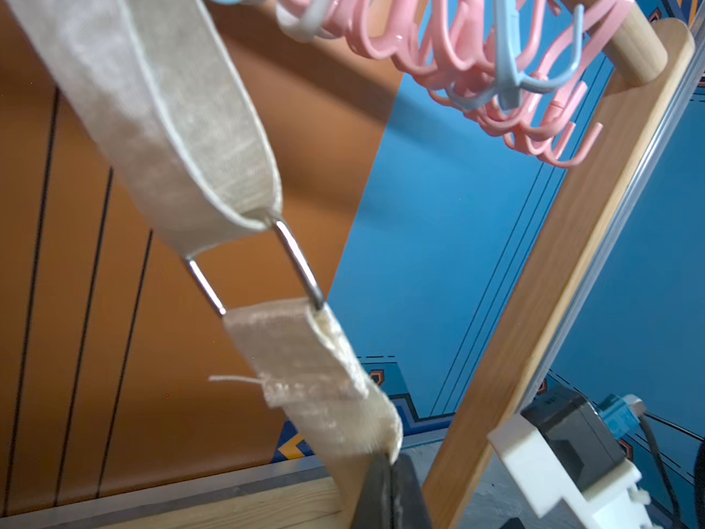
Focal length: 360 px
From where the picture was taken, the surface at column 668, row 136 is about 66 cm away.
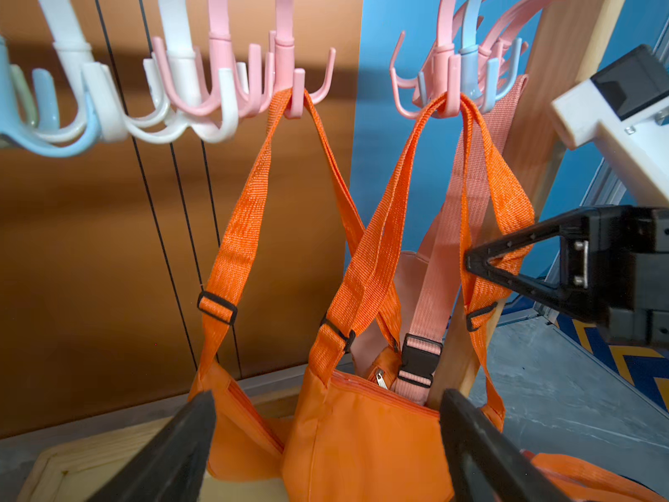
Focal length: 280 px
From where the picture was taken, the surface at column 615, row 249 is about 16 cm away.
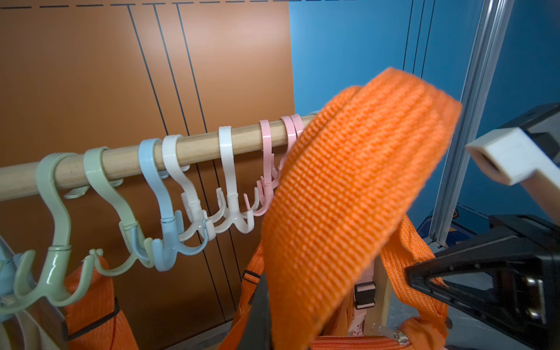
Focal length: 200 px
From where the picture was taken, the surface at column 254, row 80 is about 40 cm away.
